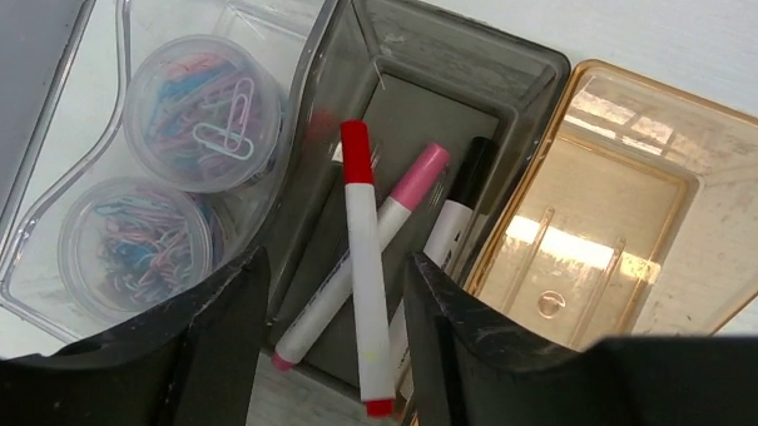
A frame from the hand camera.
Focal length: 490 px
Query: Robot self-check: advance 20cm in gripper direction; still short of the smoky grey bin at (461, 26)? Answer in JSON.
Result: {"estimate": false}
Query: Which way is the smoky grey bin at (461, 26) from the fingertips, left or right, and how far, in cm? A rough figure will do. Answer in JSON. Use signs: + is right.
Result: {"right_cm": 4}
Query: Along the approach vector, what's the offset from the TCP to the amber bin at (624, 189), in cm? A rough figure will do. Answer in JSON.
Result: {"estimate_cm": 6}
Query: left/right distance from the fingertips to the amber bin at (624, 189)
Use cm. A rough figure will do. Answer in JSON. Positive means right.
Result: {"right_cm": 12}
